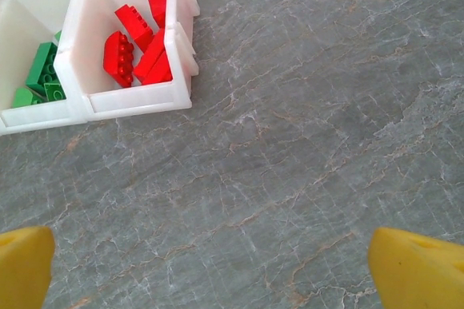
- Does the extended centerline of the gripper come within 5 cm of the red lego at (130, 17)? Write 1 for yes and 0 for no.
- 0
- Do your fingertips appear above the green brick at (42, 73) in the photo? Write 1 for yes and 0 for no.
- 0.
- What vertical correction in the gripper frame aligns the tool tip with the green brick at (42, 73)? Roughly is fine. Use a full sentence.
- The up/down offset of the green brick at (42, 73) from the tool axis, in the gripper's frame, is 4 cm down.
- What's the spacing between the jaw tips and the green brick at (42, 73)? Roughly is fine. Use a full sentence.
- The distance from the fingertips to the green brick at (42, 73) is 37 cm.
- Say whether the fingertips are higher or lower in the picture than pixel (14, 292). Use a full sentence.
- In the picture, the fingertips appear higher than pixel (14, 292).
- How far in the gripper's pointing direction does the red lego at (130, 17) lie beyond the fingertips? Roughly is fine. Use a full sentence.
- The approach-axis offset between the TCP and the red lego at (130, 17) is 32 cm.
